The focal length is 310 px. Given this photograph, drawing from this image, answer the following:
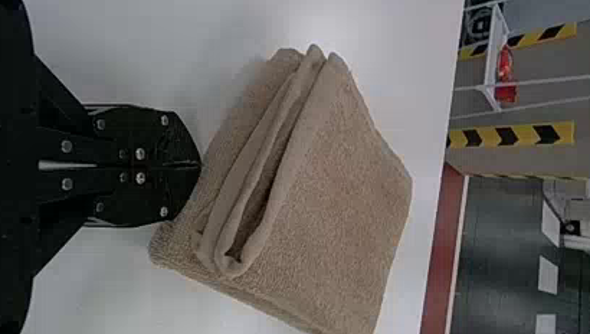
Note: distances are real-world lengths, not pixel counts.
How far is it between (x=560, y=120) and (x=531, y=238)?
332.2 centimetres

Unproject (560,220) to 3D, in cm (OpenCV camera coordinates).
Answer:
(487.9, 99.2, 562.4)

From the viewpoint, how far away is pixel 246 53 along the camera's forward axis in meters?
0.216

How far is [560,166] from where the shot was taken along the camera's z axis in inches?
78.31

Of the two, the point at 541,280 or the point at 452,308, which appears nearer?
the point at 452,308

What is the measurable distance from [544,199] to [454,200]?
3.424 meters

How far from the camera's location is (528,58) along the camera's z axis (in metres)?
1.869

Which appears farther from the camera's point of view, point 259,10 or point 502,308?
point 502,308

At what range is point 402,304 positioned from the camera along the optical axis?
0.363m

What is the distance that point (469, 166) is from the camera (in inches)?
93.94

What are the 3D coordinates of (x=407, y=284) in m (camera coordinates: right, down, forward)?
(0.135, 0.140, 0.370)

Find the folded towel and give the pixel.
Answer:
(336, 187)

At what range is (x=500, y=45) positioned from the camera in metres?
1.841

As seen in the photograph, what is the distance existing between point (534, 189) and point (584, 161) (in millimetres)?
2949

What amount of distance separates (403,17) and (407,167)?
175 millimetres

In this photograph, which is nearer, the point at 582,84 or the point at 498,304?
the point at 582,84

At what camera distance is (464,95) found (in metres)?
2.053

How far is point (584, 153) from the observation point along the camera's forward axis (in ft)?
5.754
